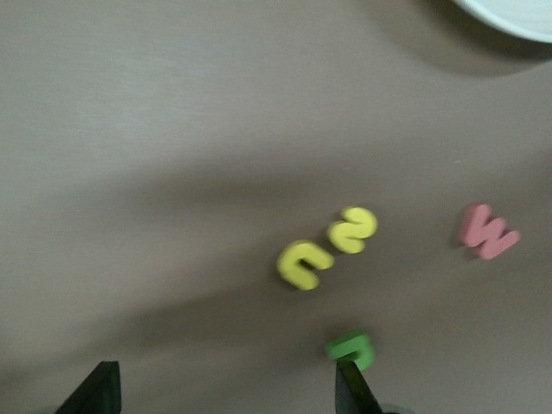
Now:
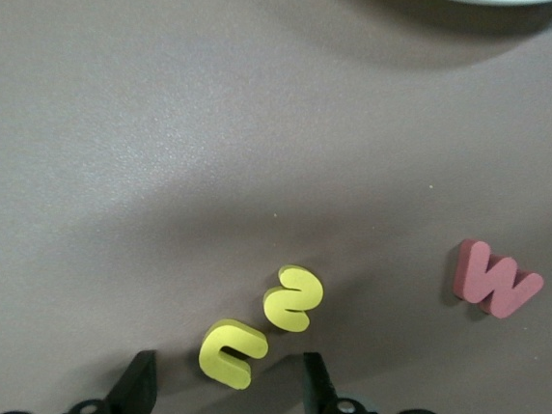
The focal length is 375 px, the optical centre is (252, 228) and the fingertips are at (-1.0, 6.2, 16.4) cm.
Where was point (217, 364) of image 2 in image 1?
[292, 271]
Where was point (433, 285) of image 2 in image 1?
[445, 232]
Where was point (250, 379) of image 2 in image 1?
[318, 282]
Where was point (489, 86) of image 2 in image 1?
[509, 94]
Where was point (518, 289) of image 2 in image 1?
[502, 241]
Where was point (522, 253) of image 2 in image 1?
[509, 216]
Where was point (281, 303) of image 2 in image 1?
[343, 232]
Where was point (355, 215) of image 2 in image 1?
[402, 176]
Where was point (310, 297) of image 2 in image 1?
[365, 229]
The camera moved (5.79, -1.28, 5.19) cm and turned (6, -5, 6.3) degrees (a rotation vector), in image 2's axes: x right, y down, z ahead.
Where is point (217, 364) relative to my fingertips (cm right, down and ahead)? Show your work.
In image 1: (292, 271)
Lens distortion: small
With the camera's turn undone = (292, 271) rotated by (-6, 5, -6.3) degrees = (333, 306)
Parallax in x = 333 - 217 = 116 px
Pixels from centre = 333 - 252 = 81 px
Depth = (focal length * move right - pixels from centre * move ahead) / parallax = (375 * 5.79 - 81 * 5.19) / 116 = (2171.25 - 420.39) / 116 = 1750.86 / 116 = 15.1 cm
Right of the camera = (x - centre x) * depth / focal length = (217 - 252) * 15.1 / 375 = -1.4 cm
Down from the camera = (y - centre y) * depth / focal length = (364 - 228) * 15.1 / 375 = 5.5 cm
From the fingertips = (right, down, depth) - fingertips = (-1.4, 5.5, 15.1) - (-1.0, 6.2, 16.4) = (-0.4, -0.7, -1.3) cm
Would the fingertips close on that exact spot? yes
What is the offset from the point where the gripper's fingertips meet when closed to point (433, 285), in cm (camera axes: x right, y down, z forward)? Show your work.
In image 1: (445, 232)
Lens distortion: small
With the camera's turn undone = (445, 232) rotated by (-6, 5, -6.3) degrees = (491, 248)
Parallax in x = 491 - 433 = 58 px
Pixels from centre = 491 - 252 = 239 px
Depth = (focal length * move right - pixels from centre * move ahead) / parallax = (375 * 5.79 - 239 * 5.19) / 58 = (2171.25 - 1240.41) / 58 = 930.84 / 58 = 16.0 cm
Right of the camera = (x - centre x) * depth / focal length = (433 - 252) * 16.0 / 375 = 7.7 cm
Down from the camera = (y - centre y) * depth / focal length = (285 - 228) * 16.0 / 375 = 2.4 cm
From the fingertips = (right, down, depth) - fingertips = (7.7, 2.4, 16.0) - (-1.0, 6.2, 16.4) = (8.7, -3.8, -0.4) cm
Would the fingertips close on that exact spot? no
